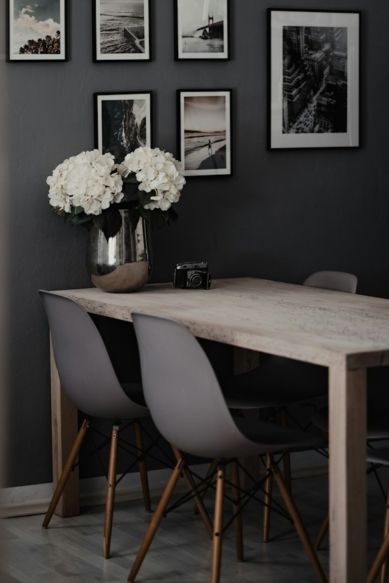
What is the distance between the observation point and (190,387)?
310cm

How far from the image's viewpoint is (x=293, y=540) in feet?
12.7

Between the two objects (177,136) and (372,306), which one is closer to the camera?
(372,306)

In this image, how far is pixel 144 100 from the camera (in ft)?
14.3

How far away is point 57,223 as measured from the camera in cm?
427

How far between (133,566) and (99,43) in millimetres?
2027

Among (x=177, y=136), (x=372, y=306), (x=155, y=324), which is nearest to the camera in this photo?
(x=155, y=324)

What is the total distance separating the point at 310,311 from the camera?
11.8ft

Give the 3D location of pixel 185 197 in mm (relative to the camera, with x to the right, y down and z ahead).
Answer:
(-36, -395, 4495)

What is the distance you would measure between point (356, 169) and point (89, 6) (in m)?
1.45

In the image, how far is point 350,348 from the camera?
9.23 ft

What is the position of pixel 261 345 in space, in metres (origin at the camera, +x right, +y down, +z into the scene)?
(0.19, 0.15, 3.07)

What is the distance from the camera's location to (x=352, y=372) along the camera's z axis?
2798 millimetres

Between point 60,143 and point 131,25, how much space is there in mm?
571

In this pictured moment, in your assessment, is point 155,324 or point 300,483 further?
point 300,483

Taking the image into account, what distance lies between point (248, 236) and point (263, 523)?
129 cm

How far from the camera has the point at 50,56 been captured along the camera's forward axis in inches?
164

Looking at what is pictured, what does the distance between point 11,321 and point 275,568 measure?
140cm

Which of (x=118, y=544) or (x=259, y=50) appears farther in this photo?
(x=259, y=50)

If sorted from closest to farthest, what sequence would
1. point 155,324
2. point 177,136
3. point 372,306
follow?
1. point 155,324
2. point 372,306
3. point 177,136

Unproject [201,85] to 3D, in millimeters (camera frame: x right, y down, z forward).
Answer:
(29, -868, 4474)

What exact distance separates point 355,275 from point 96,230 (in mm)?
1338

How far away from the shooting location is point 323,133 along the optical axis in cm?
475
